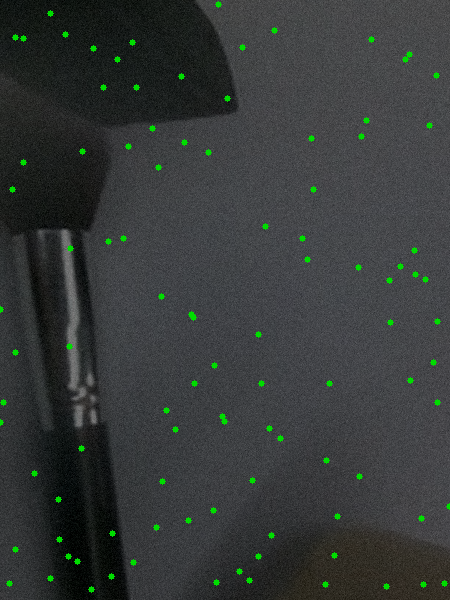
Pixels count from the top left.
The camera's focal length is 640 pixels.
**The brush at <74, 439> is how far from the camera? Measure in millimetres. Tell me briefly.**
164 millimetres or so.

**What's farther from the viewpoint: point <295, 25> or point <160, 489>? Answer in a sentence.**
It would be point <295, 25>.

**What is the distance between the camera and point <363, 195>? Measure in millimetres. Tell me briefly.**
Roughly 232 millimetres.

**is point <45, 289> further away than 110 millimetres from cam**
yes

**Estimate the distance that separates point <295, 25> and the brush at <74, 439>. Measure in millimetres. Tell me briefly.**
158 millimetres

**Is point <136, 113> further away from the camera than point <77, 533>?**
no

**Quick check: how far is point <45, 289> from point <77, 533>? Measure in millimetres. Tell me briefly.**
Roughly 63 millimetres.

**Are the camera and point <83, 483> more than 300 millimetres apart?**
no

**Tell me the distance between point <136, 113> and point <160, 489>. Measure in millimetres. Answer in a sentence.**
My estimate is 126 millimetres.

